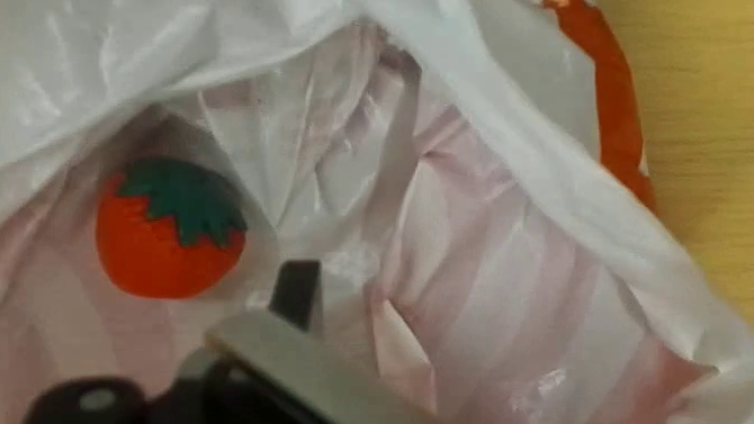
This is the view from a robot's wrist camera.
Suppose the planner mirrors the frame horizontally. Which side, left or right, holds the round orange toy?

right

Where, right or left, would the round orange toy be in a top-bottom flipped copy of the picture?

left

